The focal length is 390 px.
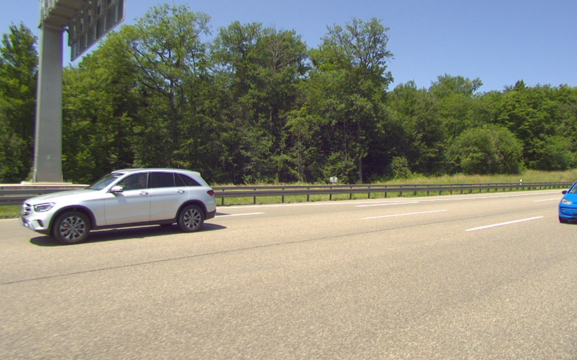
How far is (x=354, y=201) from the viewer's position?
22.9 metres

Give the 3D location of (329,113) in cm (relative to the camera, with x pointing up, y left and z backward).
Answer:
(937, -595, -5793)

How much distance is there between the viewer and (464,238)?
31.7ft

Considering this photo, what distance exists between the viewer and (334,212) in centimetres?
1588

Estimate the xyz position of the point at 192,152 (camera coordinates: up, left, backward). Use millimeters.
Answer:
(3653, 13192, -53582)

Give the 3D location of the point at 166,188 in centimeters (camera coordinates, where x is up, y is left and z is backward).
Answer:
(-20, 313, -1003)

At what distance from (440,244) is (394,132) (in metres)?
56.1

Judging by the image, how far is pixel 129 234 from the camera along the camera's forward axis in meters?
9.94

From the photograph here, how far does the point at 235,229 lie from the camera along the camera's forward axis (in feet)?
35.7

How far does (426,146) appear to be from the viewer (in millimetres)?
62471

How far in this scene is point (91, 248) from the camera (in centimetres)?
804

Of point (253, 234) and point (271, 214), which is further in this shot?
point (271, 214)

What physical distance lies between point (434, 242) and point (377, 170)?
5441 centimetres

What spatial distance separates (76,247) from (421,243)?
7.40m

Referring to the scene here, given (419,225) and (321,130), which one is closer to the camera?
(419,225)

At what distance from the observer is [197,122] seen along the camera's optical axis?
181 ft

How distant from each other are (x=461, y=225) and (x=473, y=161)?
222 ft

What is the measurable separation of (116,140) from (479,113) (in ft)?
224

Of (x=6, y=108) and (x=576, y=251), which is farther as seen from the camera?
(x=6, y=108)

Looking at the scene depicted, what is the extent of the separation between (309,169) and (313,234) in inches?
1972

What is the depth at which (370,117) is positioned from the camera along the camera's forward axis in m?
56.1

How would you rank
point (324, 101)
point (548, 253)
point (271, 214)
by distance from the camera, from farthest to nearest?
point (324, 101) > point (271, 214) > point (548, 253)

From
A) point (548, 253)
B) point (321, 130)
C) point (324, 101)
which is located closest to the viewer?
point (548, 253)
